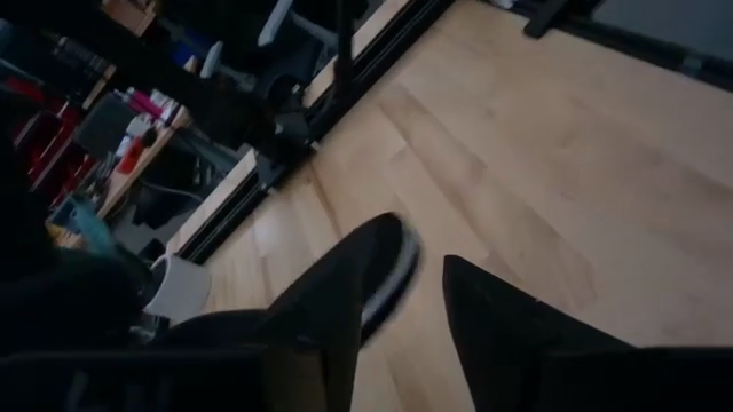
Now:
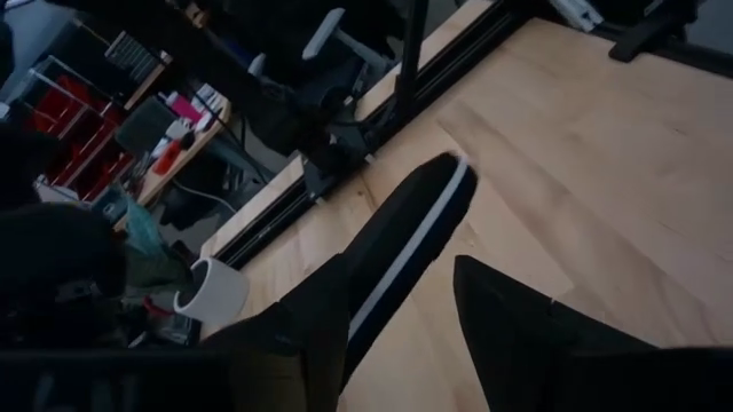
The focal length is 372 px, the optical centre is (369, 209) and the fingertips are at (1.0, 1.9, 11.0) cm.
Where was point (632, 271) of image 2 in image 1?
[535, 238]
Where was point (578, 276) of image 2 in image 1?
[492, 244]
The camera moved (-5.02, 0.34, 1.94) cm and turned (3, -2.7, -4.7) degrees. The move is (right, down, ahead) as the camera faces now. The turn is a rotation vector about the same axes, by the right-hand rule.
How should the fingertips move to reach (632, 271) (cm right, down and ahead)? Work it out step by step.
In image 1: (535, 238)
Lens distortion: small
Without the rotation = (535, 238) rotated by (-3, 2.7, 4.7) degrees = (554, 273)
Shift in x = 554 - 632 = -78 px
Pixels from centre = 554 - 369 = 185 px
Depth = (focal length * move right - pixels from centre * move ahead) / shift = (372 * (-5.02) - 185 * 1.94) / (-78) = (-1867.44 - 358.9) / (-78) = -2226.34 / (-78) = 28.5 cm
Right of the camera ≈ 20.4 cm
Down from the camera ≈ 4.9 cm
From the fingertips = (right, down, depth) - fingertips = (20.4, 4.9, 28.5) - (1.0, 1.9, 11.0) = (19.4, 3.0, 17.5) cm
Between the fingers? no
